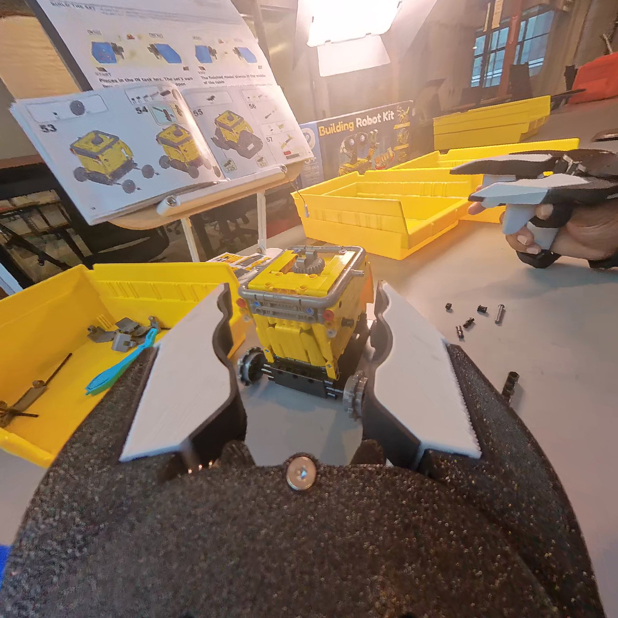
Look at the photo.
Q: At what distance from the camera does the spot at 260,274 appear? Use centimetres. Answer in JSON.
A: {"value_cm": 22.4}
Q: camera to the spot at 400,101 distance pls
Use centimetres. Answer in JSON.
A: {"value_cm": 65.7}
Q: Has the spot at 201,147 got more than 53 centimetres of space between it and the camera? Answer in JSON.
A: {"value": false}
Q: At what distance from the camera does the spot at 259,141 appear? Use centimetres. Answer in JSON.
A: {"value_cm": 41.3}
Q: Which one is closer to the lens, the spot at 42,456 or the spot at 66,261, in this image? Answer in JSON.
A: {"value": "spot at 42,456"}
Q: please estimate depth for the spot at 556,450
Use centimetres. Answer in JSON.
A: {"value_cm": 17.6}
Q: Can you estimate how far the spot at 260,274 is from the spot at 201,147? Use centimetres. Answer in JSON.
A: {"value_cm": 25.1}
